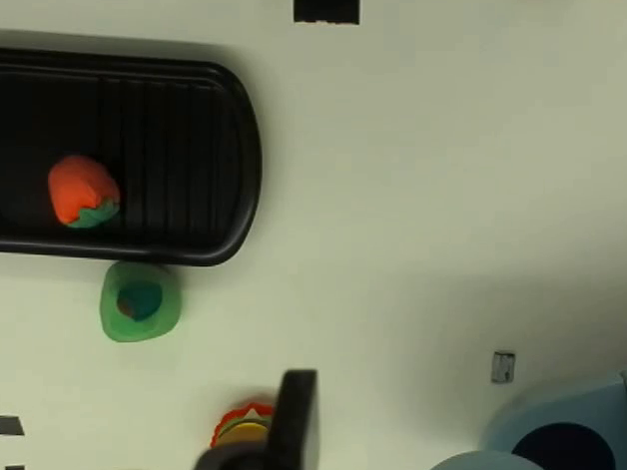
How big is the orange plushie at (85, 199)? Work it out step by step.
Real size ~ 5.6 cm
Opposite edges: (75, 155), (92, 225)
Apparent size = sqrt((92 - 75)**2 + (225 - 155)**2) = 72 px
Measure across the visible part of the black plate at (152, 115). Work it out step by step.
Real size ~ 15.3 cm
Opposite edges: (84, 257), (99, 56)
Apparent size = sqrt((99 - 84)**2 + (257 - 56)**2) = 202 px
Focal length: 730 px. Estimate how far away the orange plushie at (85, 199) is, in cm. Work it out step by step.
Distance = focal length * real size / apparent size = 730 * 5.6 / 72 = 56.8 cm
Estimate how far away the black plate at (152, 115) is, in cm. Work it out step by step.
Distance = focal length * real size / apparent size = 730 * 15.3 / 202 = 55.3 cm
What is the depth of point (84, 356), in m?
0.624
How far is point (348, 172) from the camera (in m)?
0.576
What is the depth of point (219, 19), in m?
0.553
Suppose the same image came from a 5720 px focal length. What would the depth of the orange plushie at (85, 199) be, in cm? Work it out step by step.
Distance = focal length * real size / apparent size = 5720 * 5.6 / 72 = 444.9 cm
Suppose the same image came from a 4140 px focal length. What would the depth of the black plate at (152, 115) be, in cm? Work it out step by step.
Distance = focal length * real size / apparent size = 4140 * 15.3 / 202 = 313.6 cm
